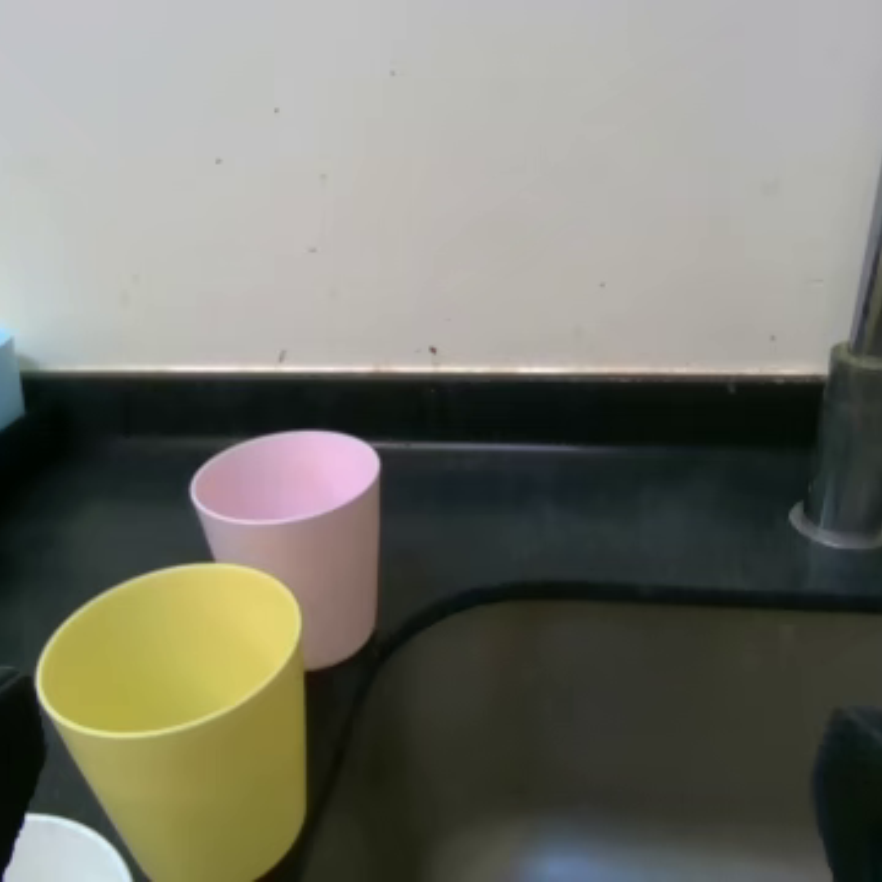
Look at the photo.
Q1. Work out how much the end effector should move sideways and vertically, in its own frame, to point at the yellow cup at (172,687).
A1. It's 3.4 inches to the left and 4.5 inches down.

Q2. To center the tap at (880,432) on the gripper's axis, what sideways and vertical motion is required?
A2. To center the tap at (880,432) on the tool axis, the gripper moves 7.9 inches to the right and 3.5 inches down.

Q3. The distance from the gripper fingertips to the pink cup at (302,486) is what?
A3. approx 10.1 inches

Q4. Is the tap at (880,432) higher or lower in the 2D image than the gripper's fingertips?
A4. In the 2D image, the tap at (880,432) appears higher than the gripper's fingertips.

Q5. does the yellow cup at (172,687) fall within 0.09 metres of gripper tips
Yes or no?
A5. no

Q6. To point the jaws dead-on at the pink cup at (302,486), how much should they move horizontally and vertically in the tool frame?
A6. Aligning the claw with the pink cup at (302,486) in gripper coordinates takes 2.3 inches to the left and 4.0 inches down.

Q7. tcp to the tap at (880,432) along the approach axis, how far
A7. Roughly 10.2 inches ahead of the tips.

